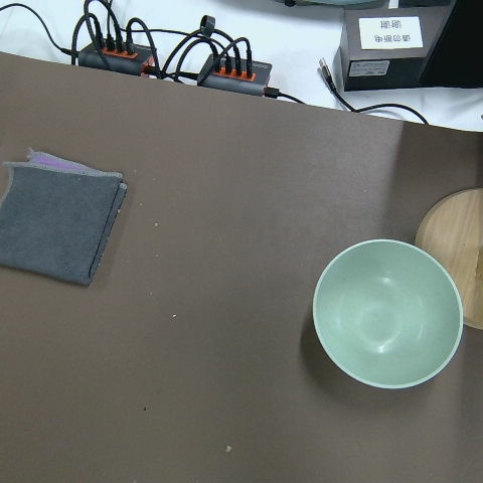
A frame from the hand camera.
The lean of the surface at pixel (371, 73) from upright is 3°.
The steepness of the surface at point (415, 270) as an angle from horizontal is 55°.
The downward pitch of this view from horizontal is 72°.
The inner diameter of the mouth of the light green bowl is 4.9 in.
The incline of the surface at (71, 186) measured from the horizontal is 2°.
